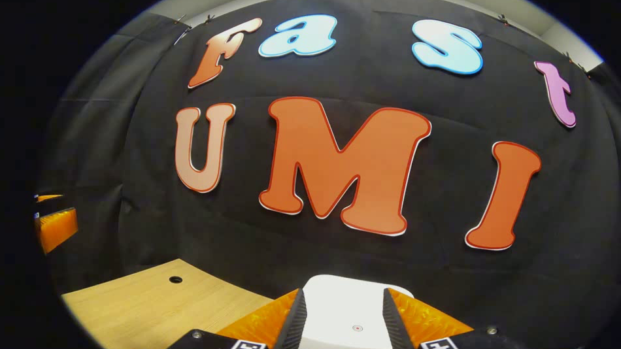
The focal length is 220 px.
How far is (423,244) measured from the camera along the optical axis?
0.37m

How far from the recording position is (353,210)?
16.26 inches

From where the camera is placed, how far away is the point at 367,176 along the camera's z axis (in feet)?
1.30

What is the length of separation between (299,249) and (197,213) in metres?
0.37

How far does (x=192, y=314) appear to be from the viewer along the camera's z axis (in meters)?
0.40

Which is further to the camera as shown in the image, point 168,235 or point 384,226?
point 168,235

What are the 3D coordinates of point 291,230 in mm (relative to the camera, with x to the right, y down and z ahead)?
(-46, 148, 475)

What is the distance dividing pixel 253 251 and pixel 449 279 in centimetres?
52.4

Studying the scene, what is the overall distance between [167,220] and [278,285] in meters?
0.52

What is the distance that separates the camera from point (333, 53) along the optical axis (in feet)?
1.40

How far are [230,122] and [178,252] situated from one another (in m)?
0.63

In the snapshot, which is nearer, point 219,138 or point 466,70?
point 466,70

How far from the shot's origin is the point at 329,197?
428 mm

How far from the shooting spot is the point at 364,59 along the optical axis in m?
0.40

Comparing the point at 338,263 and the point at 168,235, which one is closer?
the point at 338,263

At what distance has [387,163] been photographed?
0.38 metres

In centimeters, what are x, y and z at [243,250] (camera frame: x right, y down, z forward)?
(-20.2, 24.1, 54.6)

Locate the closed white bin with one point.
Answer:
[349,327]
